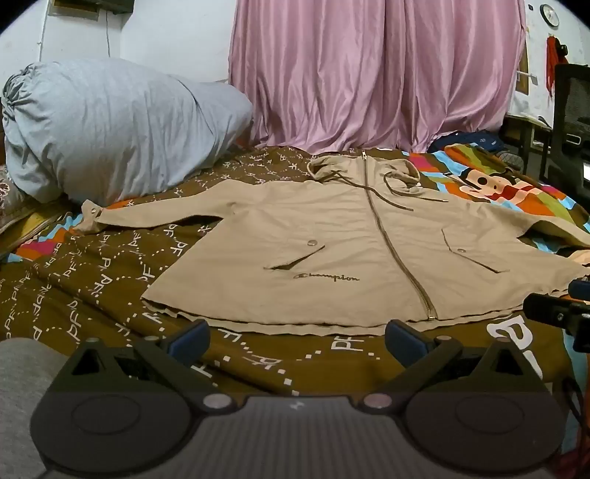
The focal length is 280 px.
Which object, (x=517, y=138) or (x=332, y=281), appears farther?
(x=517, y=138)

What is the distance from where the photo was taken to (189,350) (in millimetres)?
105

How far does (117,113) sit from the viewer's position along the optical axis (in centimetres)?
52.8

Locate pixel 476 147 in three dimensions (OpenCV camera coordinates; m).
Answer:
(0.799, -0.482, 0.958)

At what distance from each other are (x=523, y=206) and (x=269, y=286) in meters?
0.729

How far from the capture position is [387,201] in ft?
1.902

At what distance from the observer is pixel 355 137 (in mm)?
1163

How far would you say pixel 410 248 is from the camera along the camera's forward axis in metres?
0.398

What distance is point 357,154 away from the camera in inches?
40.45

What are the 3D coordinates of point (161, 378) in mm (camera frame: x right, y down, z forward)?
(-39, 36, 66)

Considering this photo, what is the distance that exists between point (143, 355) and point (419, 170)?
40.23 inches

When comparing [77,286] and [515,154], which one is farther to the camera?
[515,154]

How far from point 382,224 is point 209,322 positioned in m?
0.354

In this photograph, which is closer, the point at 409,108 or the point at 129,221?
the point at 129,221

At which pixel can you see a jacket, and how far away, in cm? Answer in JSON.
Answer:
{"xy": [332, 236], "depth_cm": 43.5}

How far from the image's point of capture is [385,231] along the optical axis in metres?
0.457

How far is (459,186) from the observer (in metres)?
0.738

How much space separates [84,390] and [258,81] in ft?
4.819
